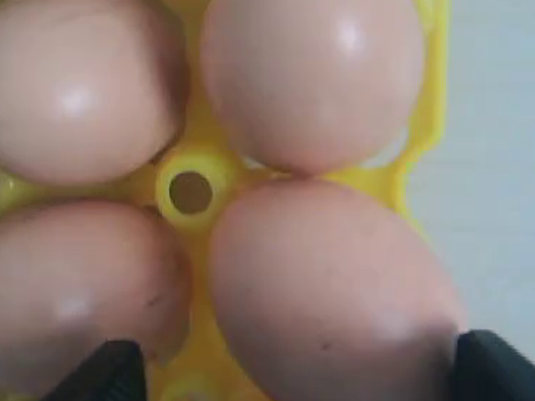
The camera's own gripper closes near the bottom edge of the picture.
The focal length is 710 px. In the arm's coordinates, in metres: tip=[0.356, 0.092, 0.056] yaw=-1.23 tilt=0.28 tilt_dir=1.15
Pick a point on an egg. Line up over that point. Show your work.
Egg: pixel (314, 43)
Going straight down, the gripper lands at: (298, 389)
Gap right in the image ≈ 0.000 m
Gap up in the image ≈ 0.059 m
Image right, in the arm's axes = (cos(yaw), sin(yaw)) = (cos(-1.23), sin(-1.23)) = (0.334, -0.942)
Image up, in the arm's axes = (-sin(yaw), cos(yaw)) = (0.942, 0.334)
Move = gap right × image right + gap up × image up = 0.000 × (0.334, -0.942) + 0.059 × (0.942, 0.334) = (0.056, 0.020) m
Target = tip + move = (0.356, 0.092) + (0.056, 0.020) = (0.412, 0.112) m
Length of the move = √(0.056² + 0.020²) = 0.059 m
Lined up before the move (within 0.02 m)? 0.059 ≥ 0.02, so no
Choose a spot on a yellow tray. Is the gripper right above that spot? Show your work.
Yellow tray: pixel (200, 391)
Going straight down, the gripper lands at: (298, 389)
Gap right in the image ≈ -0.026 m
Gap up in the image ≈ -0.014 m
Image right, in the arm's axes = (cos(yaw), sin(yaw)) = (cos(-1.23), sin(-1.23)) = (0.334, -0.942)
Image up, in the arm's axes = (-sin(yaw), cos(yaw)) = (0.942, 0.334)
Move = gap right × image right + gap up × image up = -0.026 × (0.334, -0.942) + (-0.014) × (0.942, 0.334) = (-0.022, 0.020) m
Target = tip + move = (0.356, 0.092) + (-0.022, 0.020) = (0.334, 0.112) m
Length of the move = √((-0.022)² + 0.020²) = 0.030 m
Lined up (within 0.02 m)? 0.030 ≥ 0.02, so no
